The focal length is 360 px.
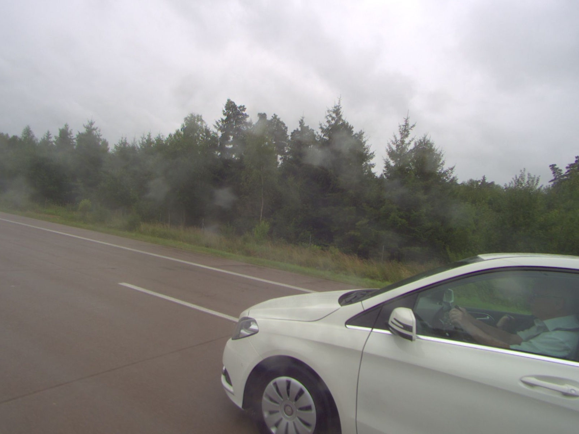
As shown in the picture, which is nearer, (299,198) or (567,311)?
(567,311)

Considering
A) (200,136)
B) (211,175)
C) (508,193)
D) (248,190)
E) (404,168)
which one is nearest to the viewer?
(508,193)

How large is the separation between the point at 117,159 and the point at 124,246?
39409 mm

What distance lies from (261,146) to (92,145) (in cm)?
3338

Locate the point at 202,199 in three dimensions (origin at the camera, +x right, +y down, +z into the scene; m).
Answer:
(-7.88, -1.53, 32.30)

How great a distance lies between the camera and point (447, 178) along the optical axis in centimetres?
2664

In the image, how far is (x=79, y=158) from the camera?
4905 cm

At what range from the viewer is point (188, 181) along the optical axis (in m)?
32.8

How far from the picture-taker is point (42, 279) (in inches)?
251

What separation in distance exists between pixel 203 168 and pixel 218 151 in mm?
3597

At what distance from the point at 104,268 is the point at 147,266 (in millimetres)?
1498

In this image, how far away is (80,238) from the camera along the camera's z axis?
47.4ft

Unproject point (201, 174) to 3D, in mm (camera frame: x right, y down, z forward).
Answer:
(-9078, -4192, 36426)

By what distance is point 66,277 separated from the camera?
6725 millimetres

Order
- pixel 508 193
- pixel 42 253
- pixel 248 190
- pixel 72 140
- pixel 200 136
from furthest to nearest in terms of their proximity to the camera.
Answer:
pixel 72 140 > pixel 200 136 > pixel 248 190 > pixel 508 193 > pixel 42 253

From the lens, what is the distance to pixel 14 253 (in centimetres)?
857

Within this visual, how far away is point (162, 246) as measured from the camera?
1601 centimetres

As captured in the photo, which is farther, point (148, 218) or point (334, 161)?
point (148, 218)

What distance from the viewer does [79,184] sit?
146ft

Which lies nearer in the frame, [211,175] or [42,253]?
[42,253]

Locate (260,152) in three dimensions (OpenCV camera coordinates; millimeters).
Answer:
(-2343, -4987, 28677)

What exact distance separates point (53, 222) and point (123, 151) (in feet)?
97.1

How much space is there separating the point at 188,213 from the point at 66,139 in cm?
3012
